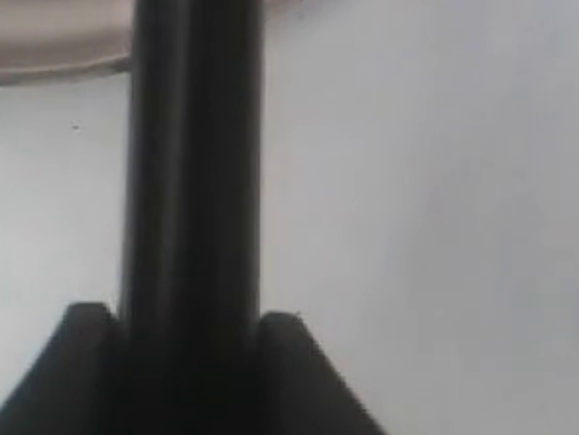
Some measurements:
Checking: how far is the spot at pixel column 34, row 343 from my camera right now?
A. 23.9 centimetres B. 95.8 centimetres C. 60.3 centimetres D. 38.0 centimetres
A.
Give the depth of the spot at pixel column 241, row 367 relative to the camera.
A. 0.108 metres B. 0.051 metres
A.
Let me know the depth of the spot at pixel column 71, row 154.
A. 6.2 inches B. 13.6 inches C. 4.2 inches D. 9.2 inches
D.
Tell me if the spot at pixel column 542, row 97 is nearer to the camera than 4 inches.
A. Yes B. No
B.
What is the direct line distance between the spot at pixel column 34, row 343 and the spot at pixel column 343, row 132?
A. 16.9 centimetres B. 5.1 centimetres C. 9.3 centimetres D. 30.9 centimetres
C.
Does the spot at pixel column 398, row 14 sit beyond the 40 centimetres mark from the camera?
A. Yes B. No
B.
